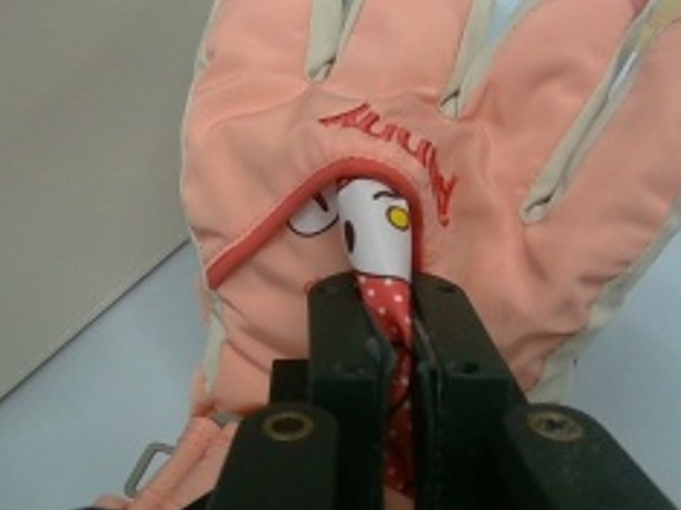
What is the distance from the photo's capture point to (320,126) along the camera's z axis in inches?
4.39

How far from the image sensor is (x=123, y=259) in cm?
21.2

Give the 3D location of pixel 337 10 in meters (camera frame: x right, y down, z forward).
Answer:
(-0.001, -0.051, 0.135)

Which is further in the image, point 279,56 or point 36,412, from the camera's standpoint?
point 36,412

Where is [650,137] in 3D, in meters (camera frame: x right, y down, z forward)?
(0.051, -0.019, 0.106)

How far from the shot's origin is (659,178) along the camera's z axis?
10.5cm

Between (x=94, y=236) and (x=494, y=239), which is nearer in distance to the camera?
(x=494, y=239)

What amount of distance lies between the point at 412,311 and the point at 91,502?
14.2cm

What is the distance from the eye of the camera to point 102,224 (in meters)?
0.20

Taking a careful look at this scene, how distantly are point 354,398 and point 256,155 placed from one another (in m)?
0.06

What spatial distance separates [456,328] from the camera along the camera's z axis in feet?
0.29

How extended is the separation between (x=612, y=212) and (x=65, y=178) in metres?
0.14

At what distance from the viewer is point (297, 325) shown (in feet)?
0.39

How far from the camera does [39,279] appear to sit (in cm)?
19.1

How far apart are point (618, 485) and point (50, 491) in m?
0.18

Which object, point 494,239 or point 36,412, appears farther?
point 36,412

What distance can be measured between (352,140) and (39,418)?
15.7 cm

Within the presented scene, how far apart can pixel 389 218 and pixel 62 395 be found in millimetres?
155

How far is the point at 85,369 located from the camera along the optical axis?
21.1cm

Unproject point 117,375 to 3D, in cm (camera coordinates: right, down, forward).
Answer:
(-7.5, 4.0, 20.8)

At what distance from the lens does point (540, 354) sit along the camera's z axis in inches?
4.70
